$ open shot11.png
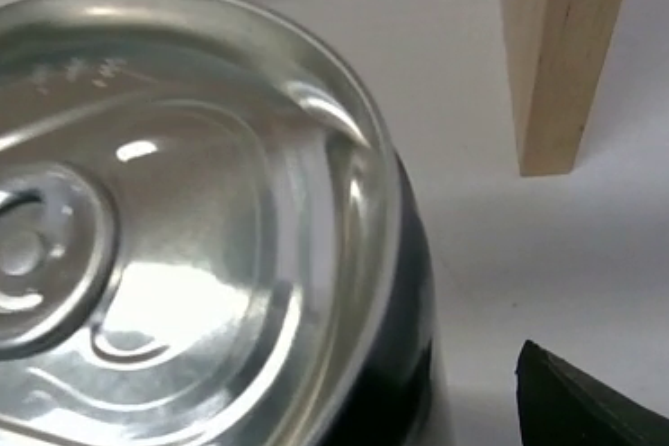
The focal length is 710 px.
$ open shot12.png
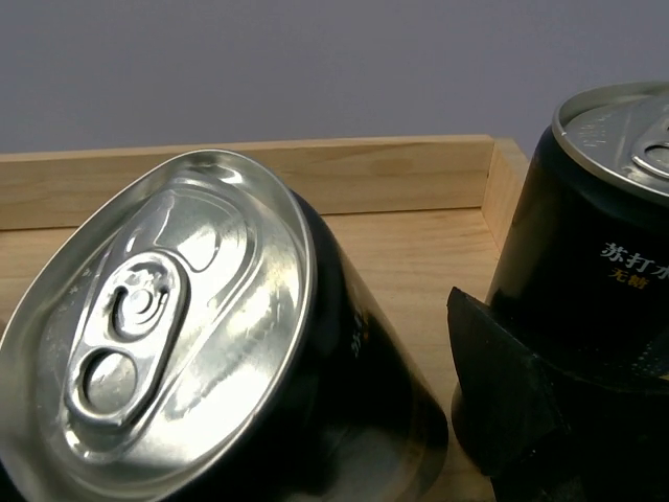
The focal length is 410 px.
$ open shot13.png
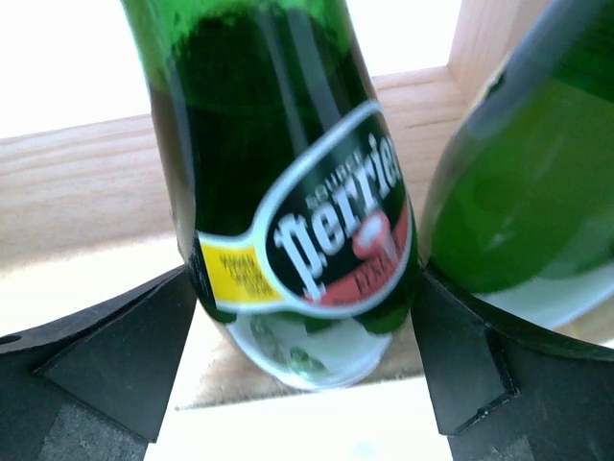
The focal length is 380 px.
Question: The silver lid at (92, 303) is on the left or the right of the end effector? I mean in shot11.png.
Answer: Left.

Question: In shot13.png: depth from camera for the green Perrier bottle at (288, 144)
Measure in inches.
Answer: I'd say 3.3 inches.

